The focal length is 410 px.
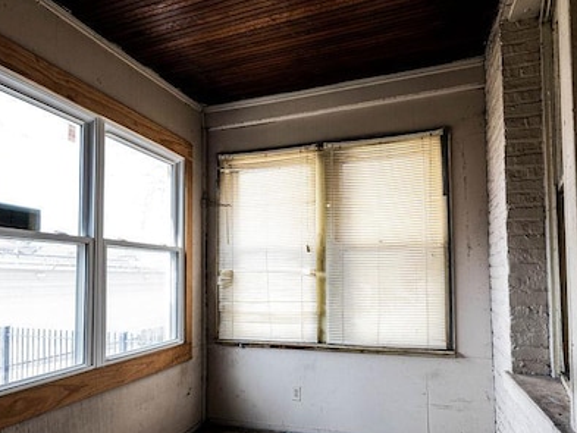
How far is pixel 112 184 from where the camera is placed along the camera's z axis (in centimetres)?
271

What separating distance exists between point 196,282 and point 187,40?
6.09 feet

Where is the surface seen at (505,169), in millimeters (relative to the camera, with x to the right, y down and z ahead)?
(1246, -260, 2354)

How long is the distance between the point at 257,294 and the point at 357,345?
37.2 inches

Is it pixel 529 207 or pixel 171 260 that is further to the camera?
pixel 171 260

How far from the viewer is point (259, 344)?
338 cm

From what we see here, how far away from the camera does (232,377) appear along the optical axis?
11.2ft

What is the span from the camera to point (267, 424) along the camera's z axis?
326 cm

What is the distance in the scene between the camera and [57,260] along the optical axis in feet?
7.43

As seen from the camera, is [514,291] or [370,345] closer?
[514,291]

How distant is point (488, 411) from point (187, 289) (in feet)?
8.04

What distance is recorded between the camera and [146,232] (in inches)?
118

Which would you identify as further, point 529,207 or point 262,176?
point 262,176

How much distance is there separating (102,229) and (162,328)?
99cm

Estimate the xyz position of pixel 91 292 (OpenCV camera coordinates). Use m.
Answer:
(-1.17, 0.46, 2.38)

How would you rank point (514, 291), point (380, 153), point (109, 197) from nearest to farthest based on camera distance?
1. point (514, 291)
2. point (109, 197)
3. point (380, 153)

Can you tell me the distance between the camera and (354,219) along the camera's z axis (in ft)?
10.7

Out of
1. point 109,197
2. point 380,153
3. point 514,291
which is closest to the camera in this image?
point 514,291

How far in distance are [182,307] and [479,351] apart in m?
2.28

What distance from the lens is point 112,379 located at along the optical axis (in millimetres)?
2423

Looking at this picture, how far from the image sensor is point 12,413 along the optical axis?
1.82 meters

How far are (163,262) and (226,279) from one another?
61 cm

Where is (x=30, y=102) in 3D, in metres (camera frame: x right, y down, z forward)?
(-1.36, -0.59, 2.22)
